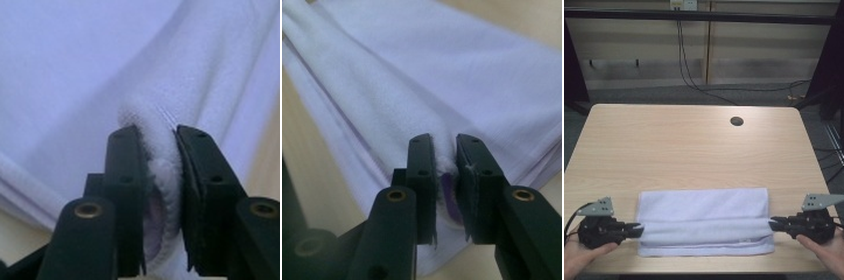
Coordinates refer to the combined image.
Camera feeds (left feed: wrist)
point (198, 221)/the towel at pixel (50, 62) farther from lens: The towel at pixel (50, 62).
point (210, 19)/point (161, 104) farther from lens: Point (210, 19).
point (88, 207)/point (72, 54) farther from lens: Point (72, 54).
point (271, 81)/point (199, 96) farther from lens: Point (271, 81).
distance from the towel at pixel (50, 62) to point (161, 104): 85 millimeters.
